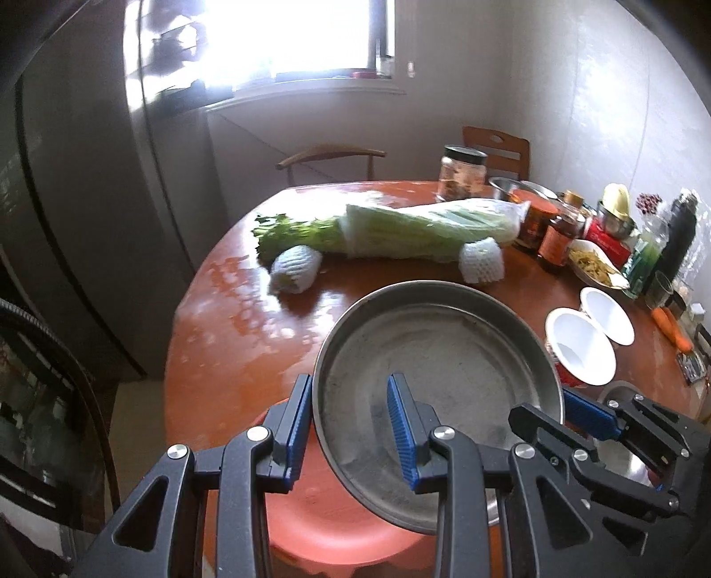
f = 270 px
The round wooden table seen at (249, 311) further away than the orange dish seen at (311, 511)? yep
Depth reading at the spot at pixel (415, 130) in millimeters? about 1119 mm
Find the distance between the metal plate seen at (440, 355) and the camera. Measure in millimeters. about 155 mm
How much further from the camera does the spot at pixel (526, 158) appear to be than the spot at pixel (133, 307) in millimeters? about 307 mm
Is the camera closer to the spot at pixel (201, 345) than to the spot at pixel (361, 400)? nope
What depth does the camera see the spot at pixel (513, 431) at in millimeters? about 121 mm
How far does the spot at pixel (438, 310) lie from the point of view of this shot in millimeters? about 166 mm
